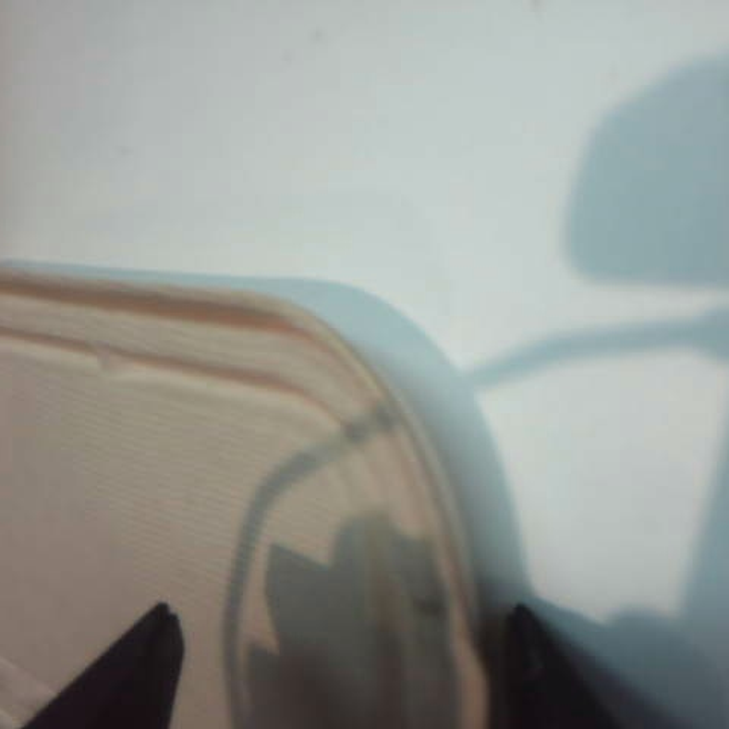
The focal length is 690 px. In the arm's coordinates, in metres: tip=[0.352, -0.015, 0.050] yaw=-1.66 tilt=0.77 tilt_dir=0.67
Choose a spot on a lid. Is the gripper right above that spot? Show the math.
Lid: at (138, 447)
Going straight down, the gripper lands at: (421, 591)
Gap right in the image ≈ -0.077 m
Gap up in the image ≈ 0.016 m
Image right, in the arm's axes = (cos(yaw), sin(yaw)) = (cos(-1.66), sin(-1.66)) = (-0.089, -0.996)
Image up, in the arm's axes = (-sin(yaw), cos(yaw)) = (0.996, -0.089)
Move = gap right × image right + gap up × image up = -0.077 × (-0.089, -0.996) + 0.016 × (0.996, -0.089) = (0.023, 0.075) m
Goal = tip + move = (0.352, -0.015) + (0.023, 0.075) = (0.375, 0.060) m
Distance to move = √(0.023² + 0.075²) = 0.078 m
Lined up (within 0.02 m)? 0.078 ≥ 0.02, so no
